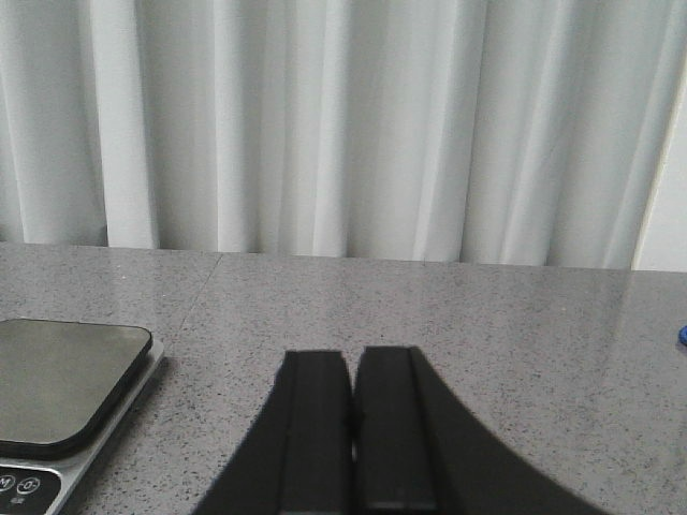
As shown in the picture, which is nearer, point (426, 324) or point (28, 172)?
point (426, 324)

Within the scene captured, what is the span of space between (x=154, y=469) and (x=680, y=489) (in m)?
0.351

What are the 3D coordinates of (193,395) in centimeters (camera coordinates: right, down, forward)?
(-11.7, 12.0, 42.6)

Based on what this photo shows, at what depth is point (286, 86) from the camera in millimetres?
682

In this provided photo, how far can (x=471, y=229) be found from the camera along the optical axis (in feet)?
2.420

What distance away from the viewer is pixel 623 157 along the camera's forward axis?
0.695 m

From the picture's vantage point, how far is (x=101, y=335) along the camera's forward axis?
43.1cm

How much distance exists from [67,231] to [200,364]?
0.380 m

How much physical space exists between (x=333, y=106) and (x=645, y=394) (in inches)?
17.87

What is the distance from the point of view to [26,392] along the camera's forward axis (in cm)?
36.2

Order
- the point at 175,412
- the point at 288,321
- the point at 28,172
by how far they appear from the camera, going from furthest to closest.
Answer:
the point at 28,172 > the point at 288,321 > the point at 175,412

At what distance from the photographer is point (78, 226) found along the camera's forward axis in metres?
0.732

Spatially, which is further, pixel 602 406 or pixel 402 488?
pixel 602 406

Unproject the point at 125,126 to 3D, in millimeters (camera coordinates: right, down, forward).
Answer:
(-266, -147, 659)

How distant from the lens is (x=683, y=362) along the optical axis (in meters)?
0.510

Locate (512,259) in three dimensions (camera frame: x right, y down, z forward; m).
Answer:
(0.239, 0.019, 0.733)

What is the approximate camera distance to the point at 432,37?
65.5 centimetres

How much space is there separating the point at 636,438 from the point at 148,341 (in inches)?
15.13

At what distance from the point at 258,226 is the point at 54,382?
1.263ft

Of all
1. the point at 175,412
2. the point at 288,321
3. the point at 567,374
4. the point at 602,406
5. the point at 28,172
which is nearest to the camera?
the point at 175,412

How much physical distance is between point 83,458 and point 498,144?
22.80 inches

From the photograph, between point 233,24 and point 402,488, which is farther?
point 233,24

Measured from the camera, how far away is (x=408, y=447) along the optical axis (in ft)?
0.265
